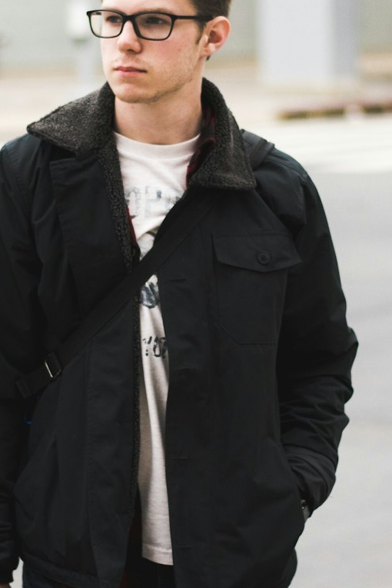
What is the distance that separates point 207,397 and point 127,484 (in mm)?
174

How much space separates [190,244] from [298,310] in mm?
263

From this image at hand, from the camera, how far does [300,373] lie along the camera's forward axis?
291 cm

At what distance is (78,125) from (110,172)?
3.7 inches

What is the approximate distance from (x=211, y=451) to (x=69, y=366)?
0.82 feet

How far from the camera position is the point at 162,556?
2.68 meters

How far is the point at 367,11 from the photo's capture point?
39.2 meters

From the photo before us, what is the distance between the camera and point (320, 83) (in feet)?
91.9

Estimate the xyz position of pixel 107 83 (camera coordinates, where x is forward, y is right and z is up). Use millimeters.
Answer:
(2750, -138, 327)

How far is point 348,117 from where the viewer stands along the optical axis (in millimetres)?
25025

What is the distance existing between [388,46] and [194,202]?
125 feet

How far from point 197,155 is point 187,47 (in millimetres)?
169

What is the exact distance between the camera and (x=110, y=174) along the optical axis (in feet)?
8.78

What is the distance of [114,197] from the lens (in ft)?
8.76

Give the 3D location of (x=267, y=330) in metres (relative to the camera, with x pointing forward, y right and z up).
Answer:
(2.70, 0.11, -0.06)

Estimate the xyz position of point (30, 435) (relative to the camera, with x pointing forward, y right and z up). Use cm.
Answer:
(273, -25, -22)

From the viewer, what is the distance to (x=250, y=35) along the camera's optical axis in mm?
36872

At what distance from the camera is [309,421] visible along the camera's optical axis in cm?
286
